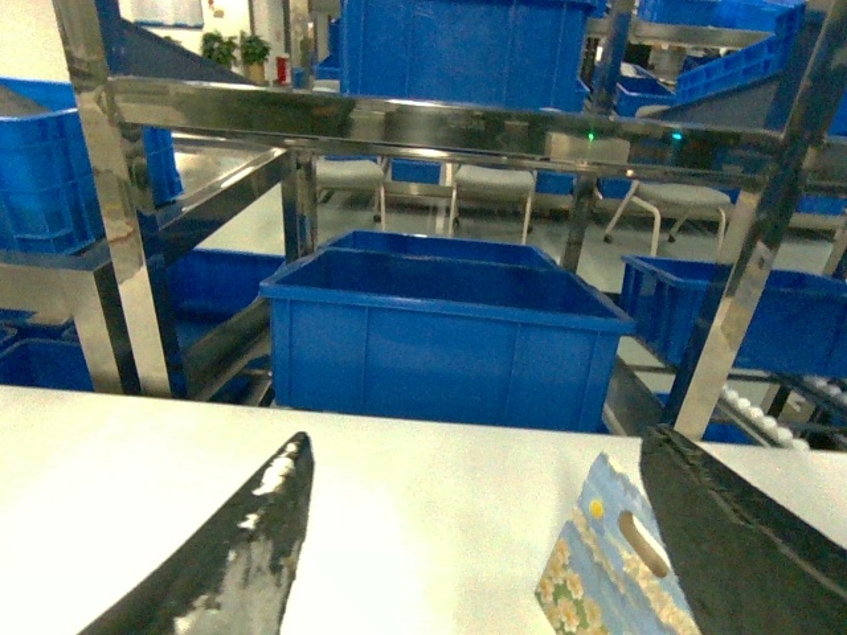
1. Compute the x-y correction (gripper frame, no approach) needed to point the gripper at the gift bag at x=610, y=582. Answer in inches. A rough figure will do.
4 in to the right, then 10 in down
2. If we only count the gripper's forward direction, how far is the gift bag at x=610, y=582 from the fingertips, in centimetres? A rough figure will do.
14 cm
